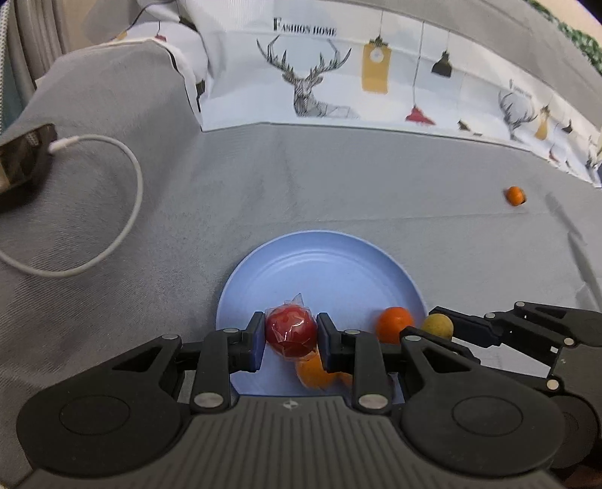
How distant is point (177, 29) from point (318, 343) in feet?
1.655

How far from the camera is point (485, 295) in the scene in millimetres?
298

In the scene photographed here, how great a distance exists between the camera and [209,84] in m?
0.419

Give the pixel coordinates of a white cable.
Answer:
(116,244)

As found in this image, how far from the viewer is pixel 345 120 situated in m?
0.469

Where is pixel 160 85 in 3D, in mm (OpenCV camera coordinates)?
(-159, -198, 265)

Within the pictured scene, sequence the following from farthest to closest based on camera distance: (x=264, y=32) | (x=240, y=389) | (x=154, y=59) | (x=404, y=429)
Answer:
1. (x=264, y=32)
2. (x=154, y=59)
3. (x=240, y=389)
4. (x=404, y=429)

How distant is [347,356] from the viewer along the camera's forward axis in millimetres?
99

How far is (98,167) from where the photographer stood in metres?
0.163

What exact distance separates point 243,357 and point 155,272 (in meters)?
0.167

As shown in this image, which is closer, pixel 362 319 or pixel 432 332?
pixel 432 332

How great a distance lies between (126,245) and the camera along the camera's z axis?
203 millimetres

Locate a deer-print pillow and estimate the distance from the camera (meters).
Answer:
[339,87], 0.492 meters

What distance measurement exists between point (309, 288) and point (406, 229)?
6.46 inches

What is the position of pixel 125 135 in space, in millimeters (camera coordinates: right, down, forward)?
(-148, -102, 199)

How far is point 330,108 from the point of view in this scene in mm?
489

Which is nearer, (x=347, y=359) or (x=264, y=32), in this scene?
(x=347, y=359)

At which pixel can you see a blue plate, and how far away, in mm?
(320,263), 286 mm

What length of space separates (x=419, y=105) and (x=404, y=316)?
51.5 centimetres

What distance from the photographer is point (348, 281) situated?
0.920 feet
